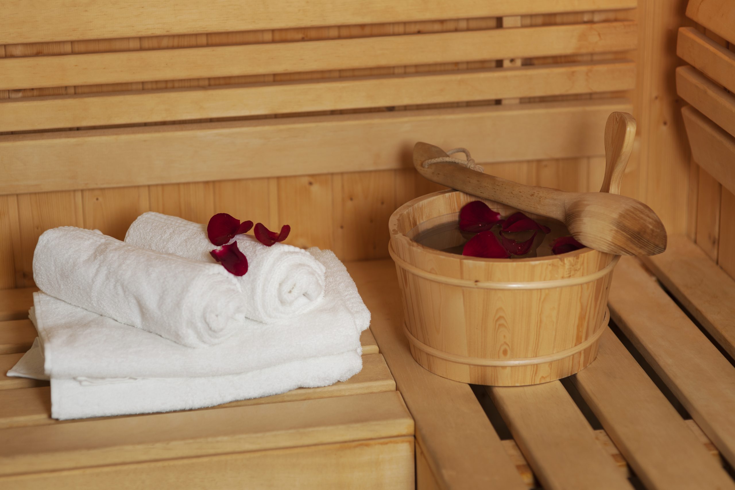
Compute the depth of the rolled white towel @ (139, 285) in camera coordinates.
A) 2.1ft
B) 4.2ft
B)
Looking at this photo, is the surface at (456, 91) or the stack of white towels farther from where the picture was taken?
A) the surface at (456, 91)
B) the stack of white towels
A)
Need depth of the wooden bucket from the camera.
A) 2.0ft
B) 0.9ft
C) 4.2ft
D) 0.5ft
C)
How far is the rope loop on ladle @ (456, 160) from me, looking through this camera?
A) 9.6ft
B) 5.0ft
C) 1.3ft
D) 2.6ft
B)
